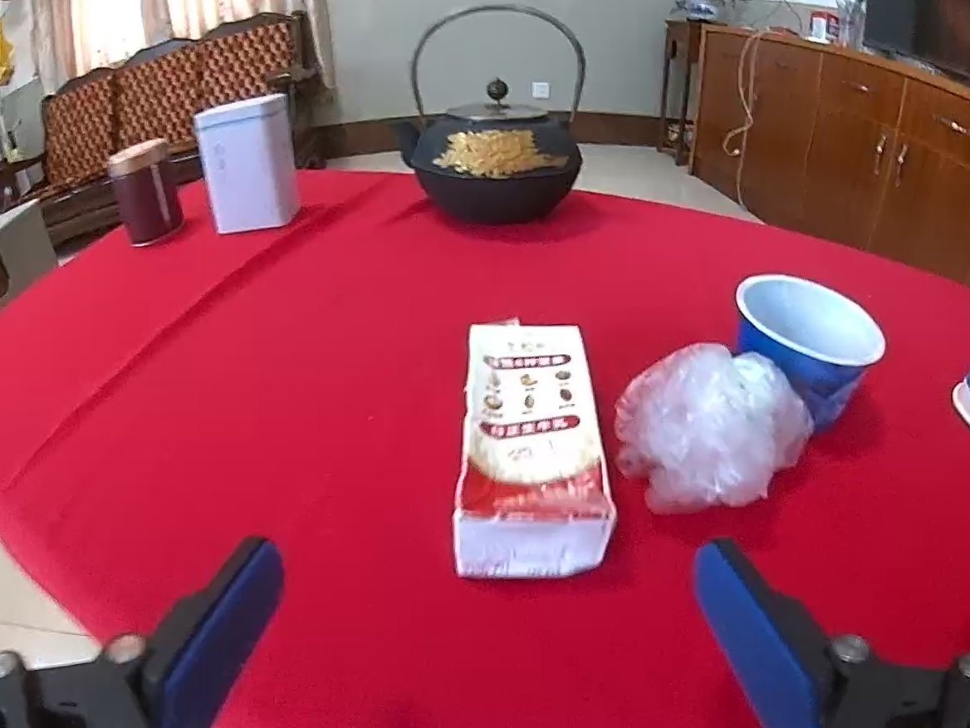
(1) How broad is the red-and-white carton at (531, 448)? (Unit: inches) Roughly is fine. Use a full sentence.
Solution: In reality, the red-and-white carton at (531, 448) is 2 inches wide.
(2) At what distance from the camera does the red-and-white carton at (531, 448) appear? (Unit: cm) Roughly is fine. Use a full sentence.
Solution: The z-distance from the camera to the red-and-white carton at (531, 448) is 18 centimetres.
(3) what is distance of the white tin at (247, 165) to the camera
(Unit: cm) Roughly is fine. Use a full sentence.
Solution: Relative to the camera, the white tin at (247, 165) sits at a depth of 39 centimetres.
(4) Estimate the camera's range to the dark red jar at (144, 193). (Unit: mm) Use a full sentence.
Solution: The distance between the lens and the dark red jar at (144, 193) is 400 millimetres.
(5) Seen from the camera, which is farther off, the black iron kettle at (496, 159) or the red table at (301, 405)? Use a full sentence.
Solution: Of the two, the black iron kettle at (496, 159) and the red table at (301, 405), the farther is the black iron kettle.
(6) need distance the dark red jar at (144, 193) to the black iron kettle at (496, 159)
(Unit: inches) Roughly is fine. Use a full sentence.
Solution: Going straight from the dark red jar at (144, 193) to the black iron kettle at (496, 159) covers 14 inches.
